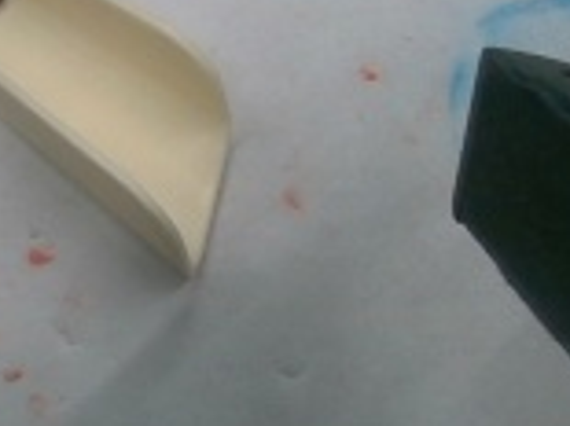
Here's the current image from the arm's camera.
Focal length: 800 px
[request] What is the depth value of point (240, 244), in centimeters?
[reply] 14.0 centimeters
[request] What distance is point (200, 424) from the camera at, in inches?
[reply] 5.0 inches
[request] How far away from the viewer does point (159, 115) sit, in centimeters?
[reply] 15.0 centimeters
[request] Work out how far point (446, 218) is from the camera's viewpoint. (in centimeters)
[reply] 14.1 centimeters
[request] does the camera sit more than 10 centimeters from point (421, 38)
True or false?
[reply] true
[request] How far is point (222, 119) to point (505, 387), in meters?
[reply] 0.063 meters
